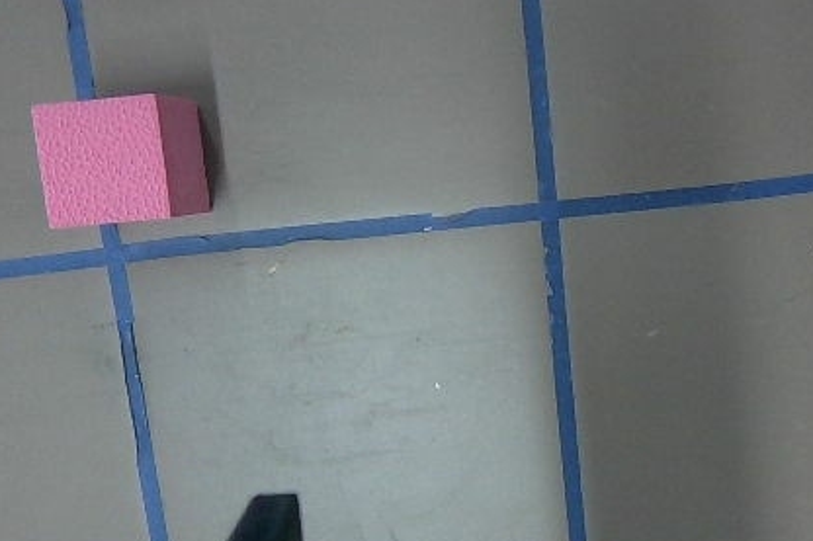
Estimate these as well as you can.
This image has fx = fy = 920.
The gap from the gripper tips to the pinkish-red block is around 35.2 centimetres.
